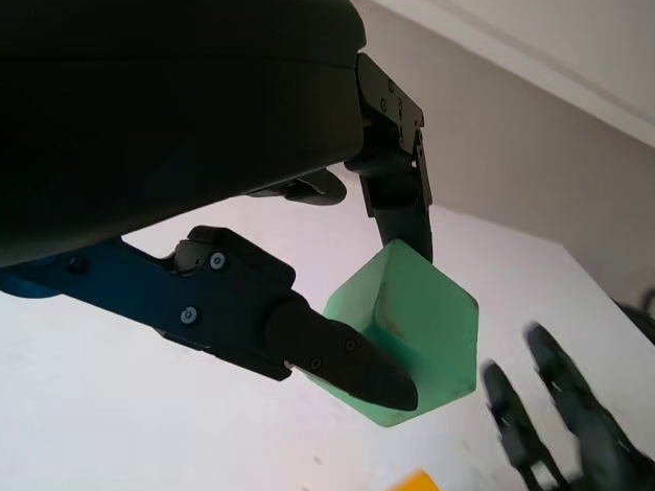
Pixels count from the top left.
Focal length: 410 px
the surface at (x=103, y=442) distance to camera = 24.6 centimeters
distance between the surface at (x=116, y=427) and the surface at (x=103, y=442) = 1.1 centimeters
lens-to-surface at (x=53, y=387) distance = 25.7 centimeters
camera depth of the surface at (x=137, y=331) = 30.7 centimeters
